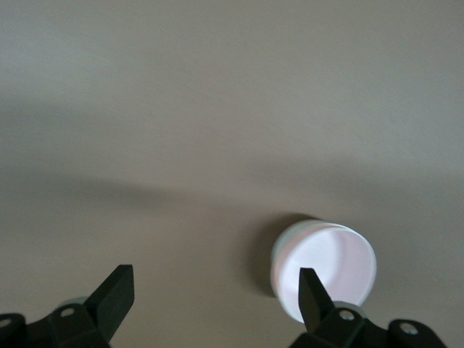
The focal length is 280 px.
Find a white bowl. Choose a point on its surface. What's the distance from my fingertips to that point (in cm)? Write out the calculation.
Where the fingertips would meet: at (216, 283), depth: about 16.4 cm
White bowl: at (341, 255), depth: about 34.0 cm
Ahead = object depth - fingertip depth = 34.0 - 16.4 = 17.6 cm
Right of the fingertips: about 14.0 cm
Down from the fingertips: about 3.3 cm
Distance = sqrt(ahead^2 + right^2 + down^2) = sqrt(17.6^2 + 14.0^2 + 3.3^2) = 22.7 cm
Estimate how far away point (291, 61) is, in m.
0.314
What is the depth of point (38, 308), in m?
0.334
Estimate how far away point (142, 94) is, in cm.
30.4
